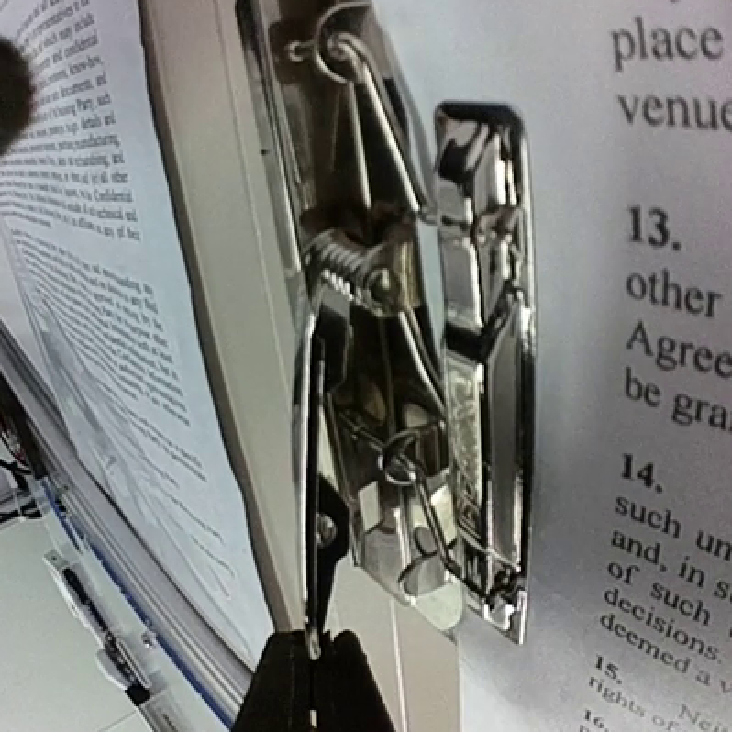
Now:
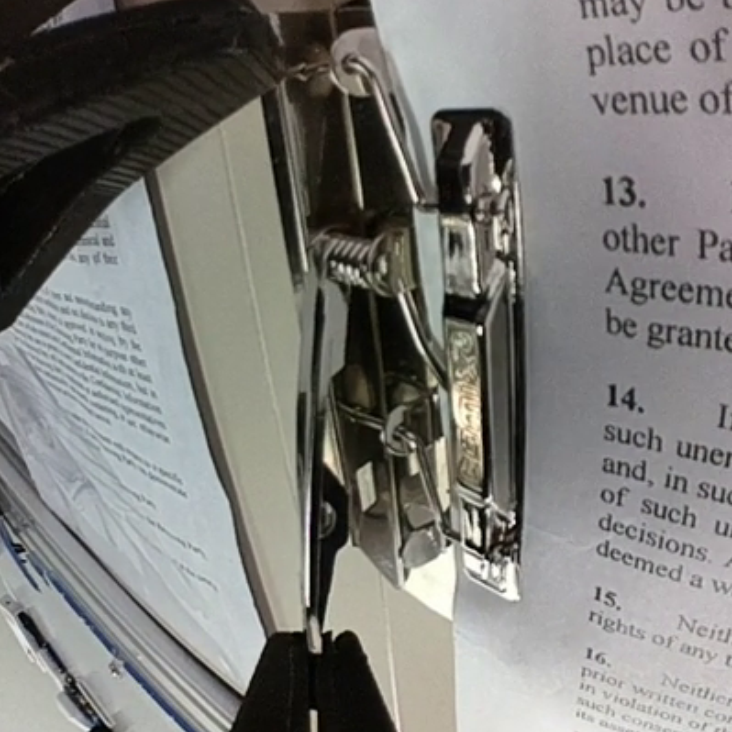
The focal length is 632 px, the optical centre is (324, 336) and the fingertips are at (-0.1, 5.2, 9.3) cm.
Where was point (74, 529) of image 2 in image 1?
[110, 495]
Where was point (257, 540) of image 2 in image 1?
[270, 532]
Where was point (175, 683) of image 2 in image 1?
[198, 657]
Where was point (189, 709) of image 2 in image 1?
[212, 683]
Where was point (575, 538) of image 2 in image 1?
[578, 603]
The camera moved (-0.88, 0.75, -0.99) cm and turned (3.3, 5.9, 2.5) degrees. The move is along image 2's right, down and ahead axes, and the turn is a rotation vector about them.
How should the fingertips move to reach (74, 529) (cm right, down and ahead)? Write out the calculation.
Match in image 1: (110, 495)
Lens distortion: too large to triangulate
Depth ≈ 28.8 cm
Right of the camera ≈ -12.5 cm
Down from the camera ≈ 9.6 cm
From the fingertips = (right, down, depth) − fingertips = (-12.5, 9.6, 28.8) − (-0.1, 5.2, 9.3) = (-12.4, 4.4, 19.5) cm
Is that point where the fingertips would close? no
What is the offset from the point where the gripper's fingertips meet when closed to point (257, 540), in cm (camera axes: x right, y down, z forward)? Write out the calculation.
Match in image 1: (270, 532)
Lens distortion: small
With the camera's turn undone = (270, 532) rotated by (-3.3, -5.9, -2.5) degrees = (212, 579)
Shift in x = 212 − 257 = -45 px
Pixels from centre = 212 − 324 = -112 px
Depth = (focal length × move right − pixels from centre × move ahead) / shift = (632 × (-0.88) − (-112) × (-0.99)) / (-45) = (-556.16 − 110.88) / (-45) = -667.04 / (-45) = 14.8 cm
Right of the camera ≈ -1.6 cm
Down from the camera ≈ 5.0 cm
From the fingertips = (right, down, depth) − fingertips = (-1.6, 5.0, 14.8) − (-0.1, 5.2, 9.3) = (-1.5, -0.2, 5.5) cm
Is that point where the fingertips would close? no
